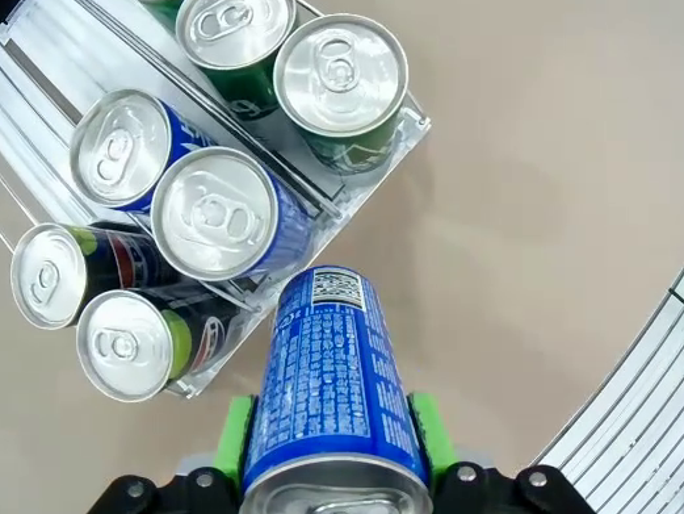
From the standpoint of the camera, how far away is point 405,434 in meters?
0.12

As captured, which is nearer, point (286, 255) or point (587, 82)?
point (286, 255)

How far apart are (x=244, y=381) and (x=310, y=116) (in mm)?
211

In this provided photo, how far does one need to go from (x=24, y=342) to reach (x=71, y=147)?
0.803ft

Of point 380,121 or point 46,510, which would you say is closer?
point 380,121

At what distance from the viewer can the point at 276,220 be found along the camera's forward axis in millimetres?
179

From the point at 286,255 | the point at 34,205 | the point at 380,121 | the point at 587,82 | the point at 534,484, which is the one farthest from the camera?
the point at 34,205

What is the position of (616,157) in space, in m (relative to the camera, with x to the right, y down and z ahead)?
(0.204, -0.075, 0.306)

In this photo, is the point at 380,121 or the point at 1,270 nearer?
the point at 380,121

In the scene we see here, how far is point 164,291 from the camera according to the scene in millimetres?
223

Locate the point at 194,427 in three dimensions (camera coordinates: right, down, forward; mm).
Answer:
(-109, 127, 325)

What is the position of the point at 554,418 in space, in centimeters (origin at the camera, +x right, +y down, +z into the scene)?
(15.7, 11.7, 30.9)

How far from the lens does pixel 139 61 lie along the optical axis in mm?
321

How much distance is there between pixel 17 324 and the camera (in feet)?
1.09

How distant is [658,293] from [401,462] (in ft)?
1.00

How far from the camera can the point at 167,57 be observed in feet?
1.05

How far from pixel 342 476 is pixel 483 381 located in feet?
0.78

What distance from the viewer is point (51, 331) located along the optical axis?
33.1cm

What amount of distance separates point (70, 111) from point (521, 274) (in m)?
0.37

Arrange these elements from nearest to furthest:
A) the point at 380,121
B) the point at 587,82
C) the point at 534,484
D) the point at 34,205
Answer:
1. the point at 534,484
2. the point at 380,121
3. the point at 587,82
4. the point at 34,205

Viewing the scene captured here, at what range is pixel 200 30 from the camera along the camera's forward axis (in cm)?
17.7

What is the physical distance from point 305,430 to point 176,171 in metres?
0.12

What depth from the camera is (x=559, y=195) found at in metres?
0.31
